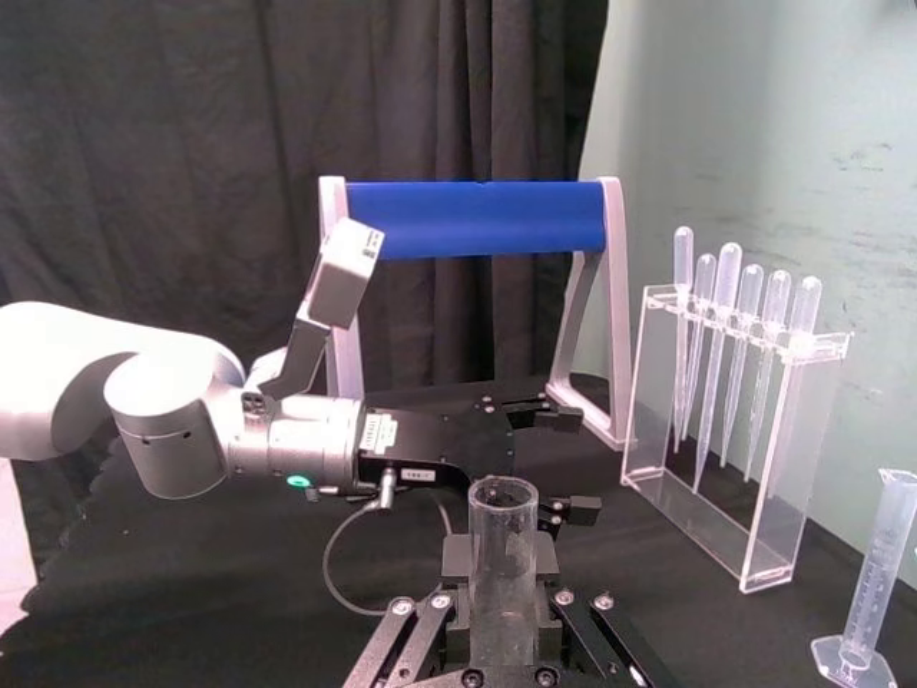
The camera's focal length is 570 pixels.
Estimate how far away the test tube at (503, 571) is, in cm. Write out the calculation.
True size ≈ 1.6 cm
Edges: (473, 571), (535, 571)
Size in the image = 535 - 473 = 62 px
Depth = focal length * true size / size in the image = 570 * 1.6 / 62 = 14.7 cm
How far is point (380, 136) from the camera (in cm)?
105.2
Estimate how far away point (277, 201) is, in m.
1.070
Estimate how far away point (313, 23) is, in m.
0.990
